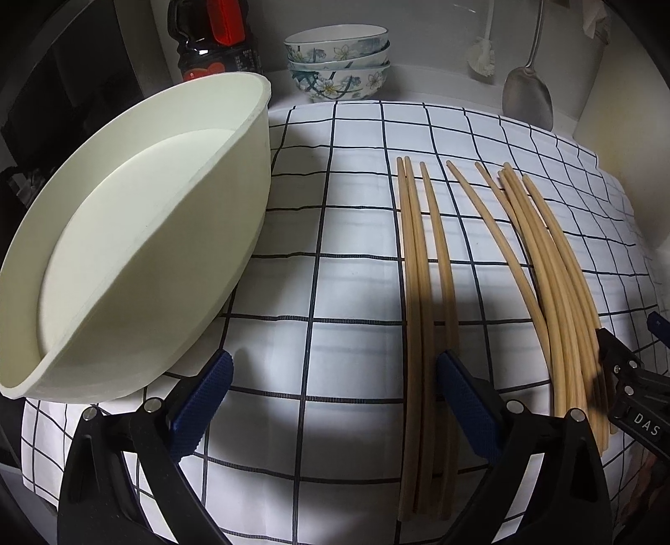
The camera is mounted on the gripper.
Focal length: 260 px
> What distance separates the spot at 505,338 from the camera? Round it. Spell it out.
twelve centimetres
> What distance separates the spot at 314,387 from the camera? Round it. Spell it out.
eleven centimetres
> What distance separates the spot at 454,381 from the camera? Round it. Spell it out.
nine centimetres
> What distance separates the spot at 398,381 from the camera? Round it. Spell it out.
eleven centimetres
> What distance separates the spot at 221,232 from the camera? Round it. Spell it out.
nine centimetres
